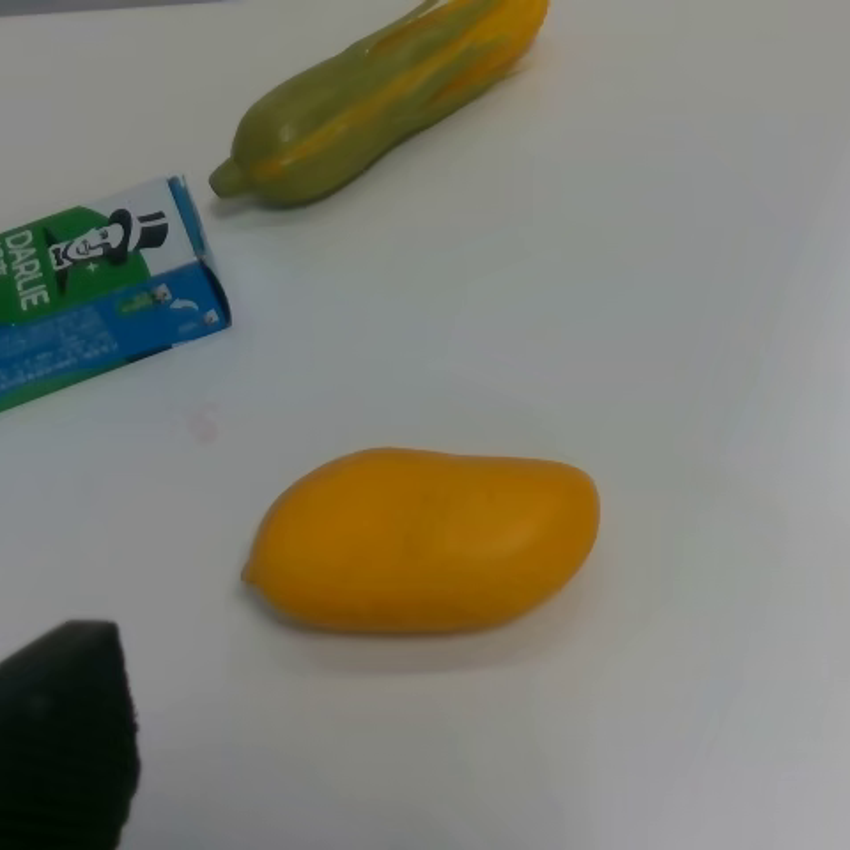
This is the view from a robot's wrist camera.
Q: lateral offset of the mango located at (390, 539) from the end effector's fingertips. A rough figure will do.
Left 6 cm
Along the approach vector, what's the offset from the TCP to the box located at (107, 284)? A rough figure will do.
33 cm
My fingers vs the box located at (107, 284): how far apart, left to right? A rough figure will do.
Left 19 cm
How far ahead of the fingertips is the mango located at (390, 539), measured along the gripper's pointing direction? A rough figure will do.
21 cm
